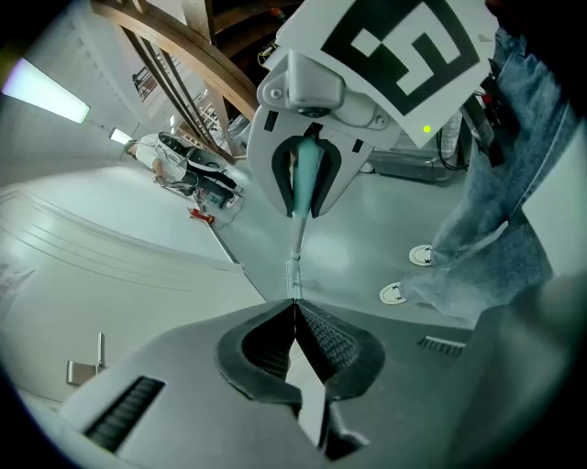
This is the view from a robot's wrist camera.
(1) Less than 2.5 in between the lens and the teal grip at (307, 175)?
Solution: No.
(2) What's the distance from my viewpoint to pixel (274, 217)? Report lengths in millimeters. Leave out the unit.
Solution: 1582
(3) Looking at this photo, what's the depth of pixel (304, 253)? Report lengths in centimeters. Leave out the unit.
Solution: 119.7
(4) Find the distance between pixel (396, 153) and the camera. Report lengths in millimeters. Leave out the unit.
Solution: 697
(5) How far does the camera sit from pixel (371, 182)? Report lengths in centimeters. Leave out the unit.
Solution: 104.7
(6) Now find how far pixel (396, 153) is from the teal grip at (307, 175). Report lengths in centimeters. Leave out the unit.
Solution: 98.0
